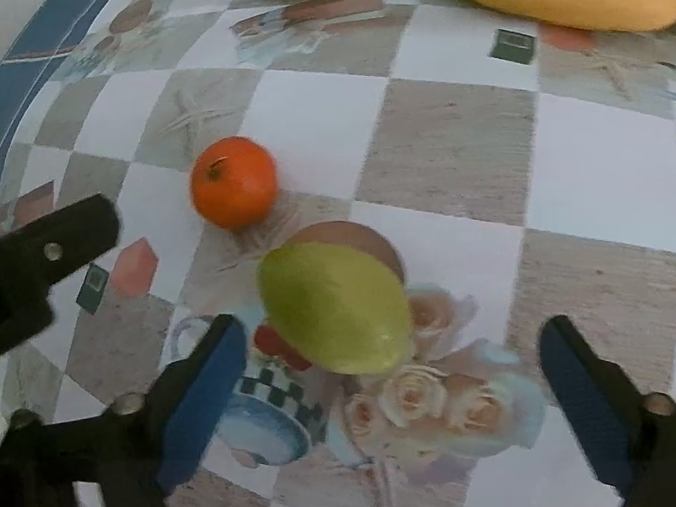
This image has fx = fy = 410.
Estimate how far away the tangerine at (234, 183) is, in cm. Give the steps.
Physical size ~ 3.6 cm
Edge pixels: (214, 225), (255, 142)
Size in pixels = sqrt((255 - 214)**2 + (225 - 142)**2) = 93 px
Depth = focal length * physical size / size in pixels = 410 * 3.6 / 93 = 15.9 cm
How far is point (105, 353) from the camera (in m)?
0.157
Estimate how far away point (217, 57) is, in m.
0.216
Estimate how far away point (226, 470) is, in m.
0.129
